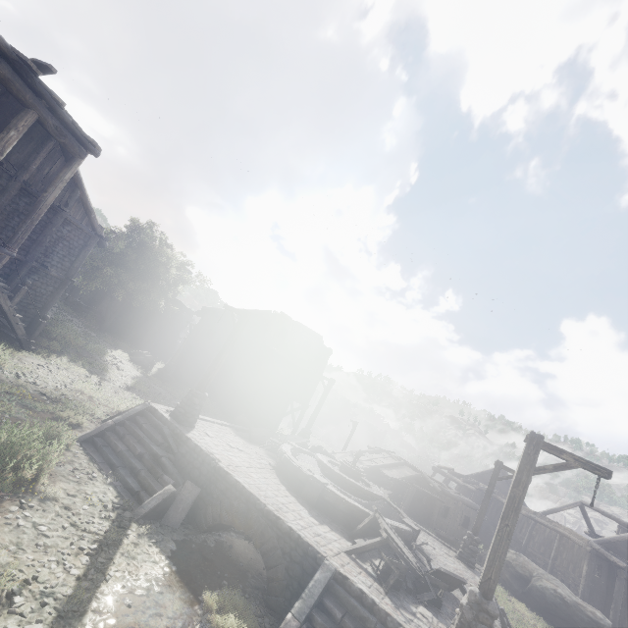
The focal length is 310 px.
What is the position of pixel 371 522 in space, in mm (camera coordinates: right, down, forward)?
(1741, 6324, 9523)

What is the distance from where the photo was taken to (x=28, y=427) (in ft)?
28.6

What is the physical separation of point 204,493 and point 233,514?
1.17m

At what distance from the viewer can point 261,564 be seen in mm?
8648

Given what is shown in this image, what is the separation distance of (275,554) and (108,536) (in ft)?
12.1

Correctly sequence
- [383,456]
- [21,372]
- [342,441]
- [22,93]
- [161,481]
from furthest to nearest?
[342,441], [383,456], [21,372], [22,93], [161,481]

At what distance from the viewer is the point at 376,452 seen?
111 feet

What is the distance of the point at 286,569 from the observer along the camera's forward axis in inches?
288

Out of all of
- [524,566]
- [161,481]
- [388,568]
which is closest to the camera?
[388,568]

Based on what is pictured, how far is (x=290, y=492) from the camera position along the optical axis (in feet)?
34.9

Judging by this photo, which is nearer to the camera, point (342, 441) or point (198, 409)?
point (198, 409)

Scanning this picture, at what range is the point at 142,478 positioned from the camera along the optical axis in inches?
345

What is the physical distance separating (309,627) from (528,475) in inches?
219

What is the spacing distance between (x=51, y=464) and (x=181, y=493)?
3.11 m

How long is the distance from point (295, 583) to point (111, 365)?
18.1 metres

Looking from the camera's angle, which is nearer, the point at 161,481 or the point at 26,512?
the point at 26,512

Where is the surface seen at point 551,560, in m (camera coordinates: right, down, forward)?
(20.00, 20.74, 26.39)

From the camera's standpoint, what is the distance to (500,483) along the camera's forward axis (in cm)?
3975

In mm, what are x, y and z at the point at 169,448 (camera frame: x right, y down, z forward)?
(-4638, 4324, 10062)

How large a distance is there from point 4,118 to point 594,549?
44909mm

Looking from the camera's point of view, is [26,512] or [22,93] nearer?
[26,512]

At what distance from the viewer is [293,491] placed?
10.9m

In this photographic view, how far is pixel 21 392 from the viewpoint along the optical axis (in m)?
10.7
